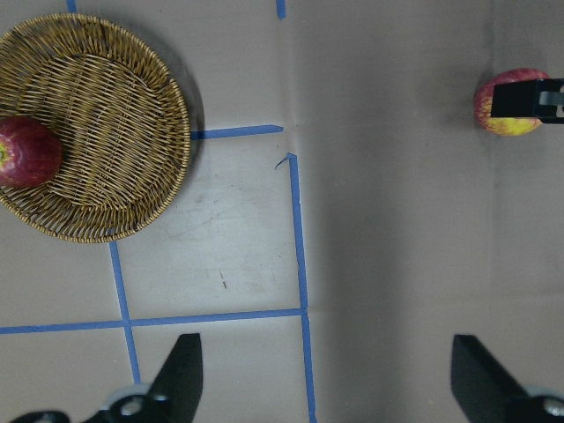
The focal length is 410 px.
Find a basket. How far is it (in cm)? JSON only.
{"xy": [77, 72], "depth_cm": 46.9}
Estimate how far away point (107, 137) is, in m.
0.487
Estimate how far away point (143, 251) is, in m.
0.527
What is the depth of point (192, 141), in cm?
49.1
